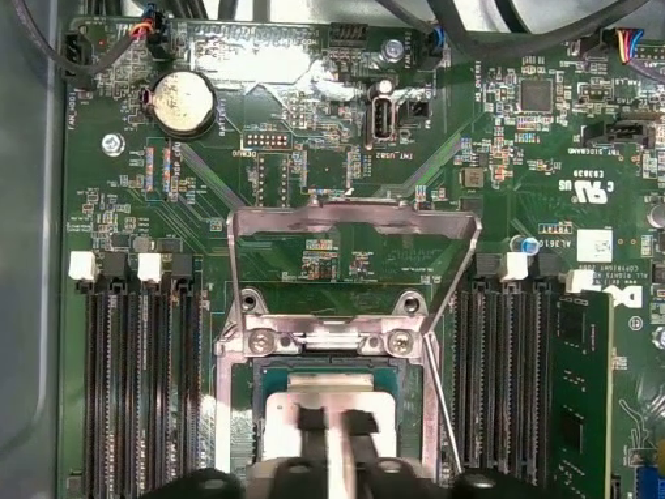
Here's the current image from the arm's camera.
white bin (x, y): not in this picture
camera range to the cpu: 0.169 meters
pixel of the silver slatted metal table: no silver slatted metal table visible
